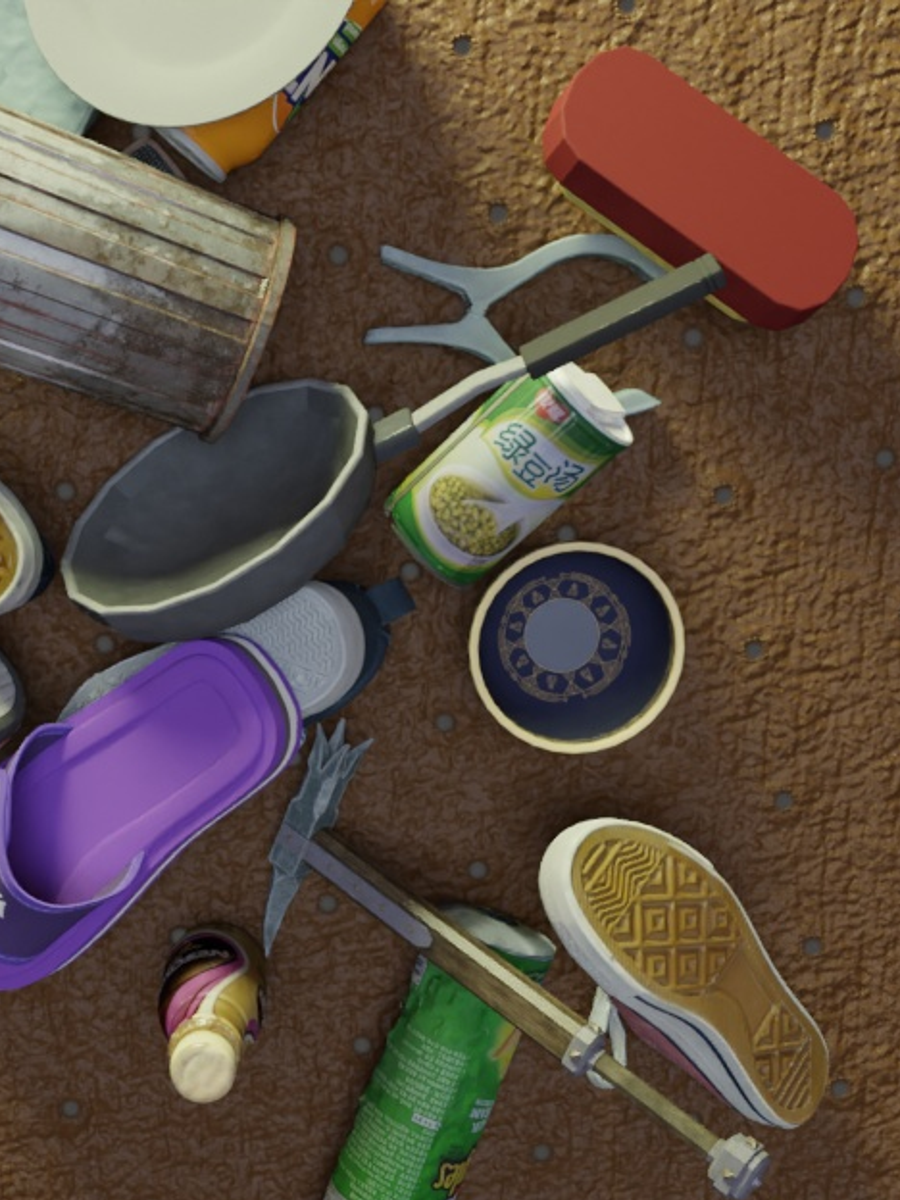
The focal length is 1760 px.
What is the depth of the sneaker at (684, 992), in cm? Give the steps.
Opposite edges: (565, 828), (810, 1118)
Physical size across the line of sight ≈ 21.0 cm
Size in pixels = sqrt((810 - 565)^2 + (1118 - 828)^2) = 380 px
Depth = focal length * physical size / size in pixels = 1760 * 21.0 / 380 = 97.3 cm
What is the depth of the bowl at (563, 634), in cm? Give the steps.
Opposite edges: (468, 647), (685, 647)
Physical size across the line of sight ≈ 11.8 cm
Size in pixels = 685 - 468 = 217 px
Depth = focal length * physical size / size in pixels = 1760 * 11.8 / 217 = 95.7 cm
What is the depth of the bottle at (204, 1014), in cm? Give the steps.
Opposite edges: (208, 926), (208, 1103)
Physical size across the line of sight ≈ 9.5 cm
Size in pixels = 1103 - 926 = 177 px
Depth = focal length * physical size / size in pixels = 1760 * 9.5 / 177 = 94.5 cm
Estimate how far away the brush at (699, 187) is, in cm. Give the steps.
Opposite edges: (561, 89), (837, 293)
Physical size across the line of sight ≈ 17.7 cm
Size in pixels = sqrt((837 - 561)^2 + (293 - 89)^2) = 343 px
Depth = focal length * physical size / size in pixels = 1760 * 17.7 / 343 = 90.8 cm
